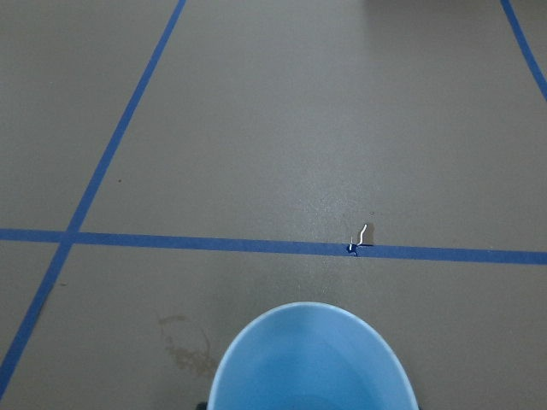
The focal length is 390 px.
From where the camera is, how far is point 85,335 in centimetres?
25.1

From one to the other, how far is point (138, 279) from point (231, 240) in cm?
6.9

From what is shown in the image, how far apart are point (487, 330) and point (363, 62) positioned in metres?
0.278

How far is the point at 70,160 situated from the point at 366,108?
0.877 ft

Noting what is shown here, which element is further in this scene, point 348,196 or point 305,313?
point 348,196

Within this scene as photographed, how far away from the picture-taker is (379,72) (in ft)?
1.293

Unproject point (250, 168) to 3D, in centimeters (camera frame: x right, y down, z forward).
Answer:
(-1.9, -2.9, 32.7)

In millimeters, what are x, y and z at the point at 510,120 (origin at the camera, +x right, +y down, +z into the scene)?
(209, -73, 346)

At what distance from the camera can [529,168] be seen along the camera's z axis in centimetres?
31.4

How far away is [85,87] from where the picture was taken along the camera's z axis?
0.401m

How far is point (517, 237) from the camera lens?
10.97 inches

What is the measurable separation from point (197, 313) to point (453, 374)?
0.519 ft

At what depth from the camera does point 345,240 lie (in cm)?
28.3

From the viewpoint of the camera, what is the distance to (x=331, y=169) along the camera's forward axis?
322 millimetres

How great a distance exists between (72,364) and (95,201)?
0.126 m

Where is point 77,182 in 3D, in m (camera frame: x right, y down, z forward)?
(-0.163, -0.018, 0.327)

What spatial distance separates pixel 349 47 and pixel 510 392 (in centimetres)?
34.3

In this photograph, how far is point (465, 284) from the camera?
260mm

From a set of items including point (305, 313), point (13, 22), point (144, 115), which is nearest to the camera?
point (305, 313)

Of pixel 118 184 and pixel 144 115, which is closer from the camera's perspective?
pixel 118 184

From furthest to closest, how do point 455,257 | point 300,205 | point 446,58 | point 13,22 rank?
point 13,22, point 446,58, point 300,205, point 455,257

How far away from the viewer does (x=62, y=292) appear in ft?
0.882

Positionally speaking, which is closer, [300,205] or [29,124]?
[300,205]
